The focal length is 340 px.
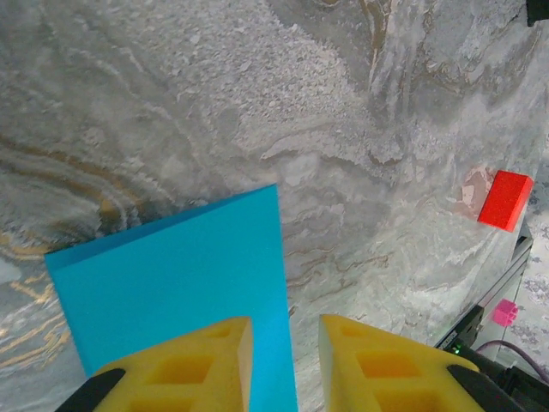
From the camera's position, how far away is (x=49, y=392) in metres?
0.12

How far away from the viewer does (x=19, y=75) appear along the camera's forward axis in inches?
3.61

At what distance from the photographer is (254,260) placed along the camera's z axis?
167 mm

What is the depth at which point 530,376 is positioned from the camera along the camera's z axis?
0.36 meters

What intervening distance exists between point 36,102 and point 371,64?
6.09 inches

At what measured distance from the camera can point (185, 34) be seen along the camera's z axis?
0.381 feet

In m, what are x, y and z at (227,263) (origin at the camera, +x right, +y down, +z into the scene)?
(-0.024, 0.027, 0.156)

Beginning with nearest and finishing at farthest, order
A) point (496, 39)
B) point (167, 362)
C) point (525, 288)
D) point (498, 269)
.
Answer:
1. point (167, 362)
2. point (496, 39)
3. point (498, 269)
4. point (525, 288)

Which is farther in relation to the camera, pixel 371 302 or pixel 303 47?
pixel 371 302

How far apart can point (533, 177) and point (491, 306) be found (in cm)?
21.5

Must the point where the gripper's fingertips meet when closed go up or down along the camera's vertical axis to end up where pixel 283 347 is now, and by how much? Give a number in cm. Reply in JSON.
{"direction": "down", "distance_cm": 5.1}

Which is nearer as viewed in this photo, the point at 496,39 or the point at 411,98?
the point at 411,98

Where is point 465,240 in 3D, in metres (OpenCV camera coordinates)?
(0.205, 0.038, 0.367)

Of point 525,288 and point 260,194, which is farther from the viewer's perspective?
point 525,288

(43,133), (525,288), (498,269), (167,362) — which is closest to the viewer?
(167,362)

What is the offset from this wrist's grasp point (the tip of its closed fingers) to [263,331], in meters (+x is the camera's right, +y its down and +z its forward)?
(-0.010, 0.035, 0.095)

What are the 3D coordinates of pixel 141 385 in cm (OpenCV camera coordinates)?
(-2.4, 3.2, 5.9)

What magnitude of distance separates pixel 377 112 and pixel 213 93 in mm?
108

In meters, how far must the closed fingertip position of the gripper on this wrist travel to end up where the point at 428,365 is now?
0.04

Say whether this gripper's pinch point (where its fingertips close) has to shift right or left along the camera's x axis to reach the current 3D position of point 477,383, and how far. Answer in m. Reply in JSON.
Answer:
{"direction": "right", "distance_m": 0.033}

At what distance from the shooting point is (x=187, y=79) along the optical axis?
121 mm

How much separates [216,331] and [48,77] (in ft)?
0.28

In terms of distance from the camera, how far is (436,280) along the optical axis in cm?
34.7

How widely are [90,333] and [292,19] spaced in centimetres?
14.7

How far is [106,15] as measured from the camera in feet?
0.33

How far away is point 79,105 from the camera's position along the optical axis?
0.337 ft
